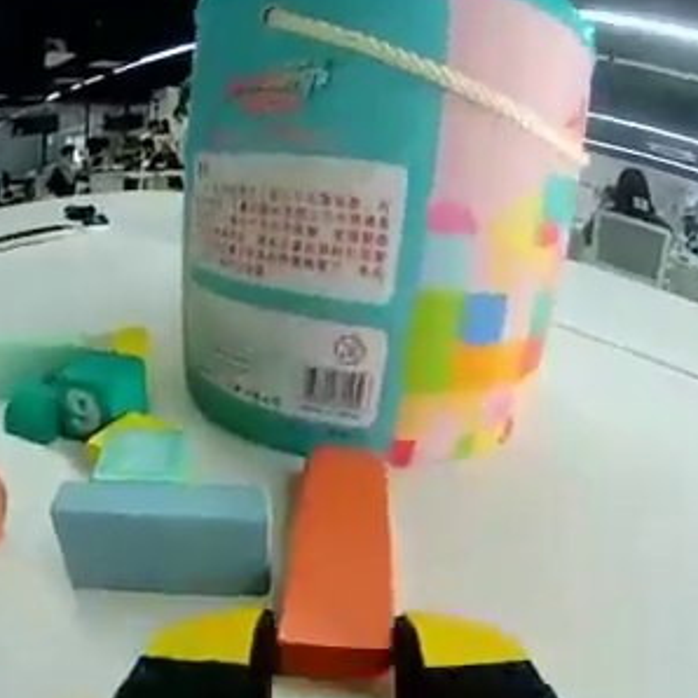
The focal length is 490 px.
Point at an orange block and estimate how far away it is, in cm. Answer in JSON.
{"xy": [340, 584], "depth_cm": 11.9}
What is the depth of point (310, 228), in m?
0.162
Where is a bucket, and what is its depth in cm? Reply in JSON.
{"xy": [387, 115], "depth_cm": 13.9}
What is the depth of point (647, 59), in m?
3.221
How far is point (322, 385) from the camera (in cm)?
18.6
